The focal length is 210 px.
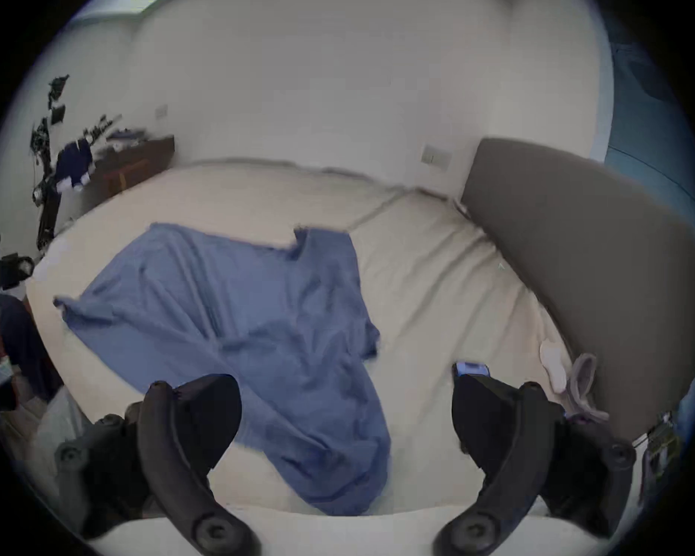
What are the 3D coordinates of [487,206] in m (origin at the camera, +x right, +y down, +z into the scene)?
(0.723, -0.372, 0.903)

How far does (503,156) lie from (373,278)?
99.5 cm

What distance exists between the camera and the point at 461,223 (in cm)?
98.3

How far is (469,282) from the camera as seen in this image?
524 millimetres

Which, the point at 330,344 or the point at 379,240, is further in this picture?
the point at 379,240

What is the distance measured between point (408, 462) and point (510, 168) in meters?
1.127

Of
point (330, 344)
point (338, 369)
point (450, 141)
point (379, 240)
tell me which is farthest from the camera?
point (450, 141)

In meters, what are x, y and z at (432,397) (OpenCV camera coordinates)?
(0.126, 0.175, 0.264)

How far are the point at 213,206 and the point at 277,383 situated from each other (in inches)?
26.03

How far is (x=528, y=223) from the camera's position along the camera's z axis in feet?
1.957

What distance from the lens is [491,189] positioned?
2.861 ft

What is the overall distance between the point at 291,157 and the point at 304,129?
0.690 ft

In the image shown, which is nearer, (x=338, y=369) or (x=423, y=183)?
(x=338, y=369)

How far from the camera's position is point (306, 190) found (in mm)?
874

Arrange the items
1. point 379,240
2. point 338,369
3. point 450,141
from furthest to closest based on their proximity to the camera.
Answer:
point 450,141 → point 379,240 → point 338,369

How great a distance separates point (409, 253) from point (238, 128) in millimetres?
1445

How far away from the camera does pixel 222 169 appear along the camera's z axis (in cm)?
106.4

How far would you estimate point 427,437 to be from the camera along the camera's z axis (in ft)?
0.708

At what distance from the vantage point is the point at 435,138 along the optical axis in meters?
1.062

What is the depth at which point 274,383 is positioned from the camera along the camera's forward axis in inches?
9.44

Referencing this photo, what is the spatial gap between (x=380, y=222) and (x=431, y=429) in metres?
0.640

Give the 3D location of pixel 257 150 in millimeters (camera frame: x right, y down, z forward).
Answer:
(-618, -881, 1216)

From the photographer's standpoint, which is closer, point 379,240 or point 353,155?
point 379,240
